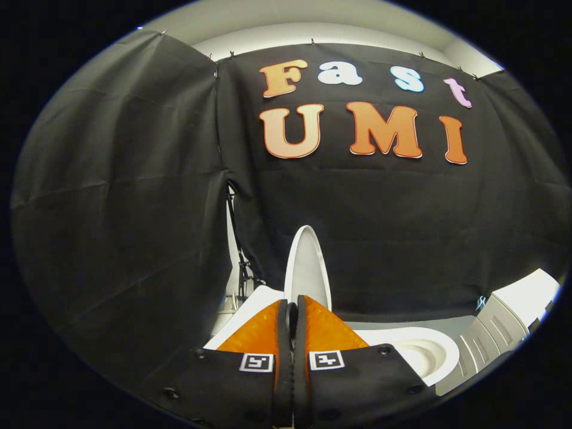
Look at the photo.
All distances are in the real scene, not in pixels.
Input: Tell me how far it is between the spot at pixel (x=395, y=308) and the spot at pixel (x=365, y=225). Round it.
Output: I get 0.76 m.
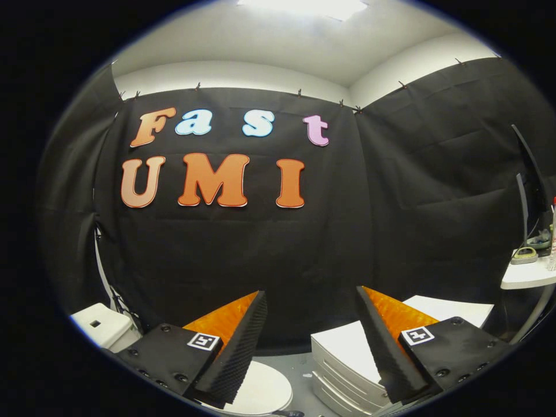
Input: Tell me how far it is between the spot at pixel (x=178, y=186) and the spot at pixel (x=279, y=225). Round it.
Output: I get 0.65 m.
